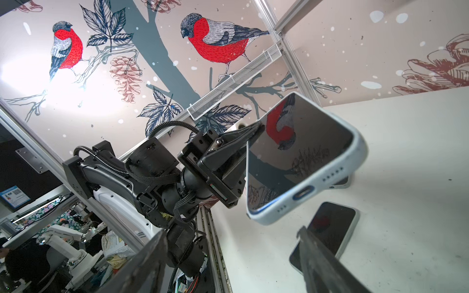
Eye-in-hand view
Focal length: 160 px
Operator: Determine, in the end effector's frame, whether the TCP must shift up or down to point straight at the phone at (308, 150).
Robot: up
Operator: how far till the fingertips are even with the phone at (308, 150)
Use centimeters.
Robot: 2.2 cm
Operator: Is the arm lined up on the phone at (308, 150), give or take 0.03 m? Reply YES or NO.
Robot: NO
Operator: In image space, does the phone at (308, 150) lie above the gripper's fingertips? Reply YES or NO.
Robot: YES
